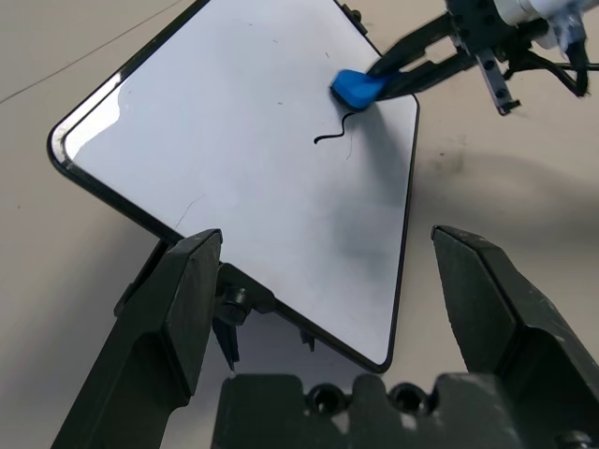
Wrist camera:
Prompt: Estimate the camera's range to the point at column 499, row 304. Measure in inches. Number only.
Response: 3.3

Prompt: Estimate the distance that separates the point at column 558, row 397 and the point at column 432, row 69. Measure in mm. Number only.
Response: 235

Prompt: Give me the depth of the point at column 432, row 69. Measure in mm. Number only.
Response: 253

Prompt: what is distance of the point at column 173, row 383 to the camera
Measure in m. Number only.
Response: 0.075

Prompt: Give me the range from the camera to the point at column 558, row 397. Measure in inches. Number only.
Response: 2.7

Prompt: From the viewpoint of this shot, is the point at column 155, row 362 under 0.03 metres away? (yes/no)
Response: No.

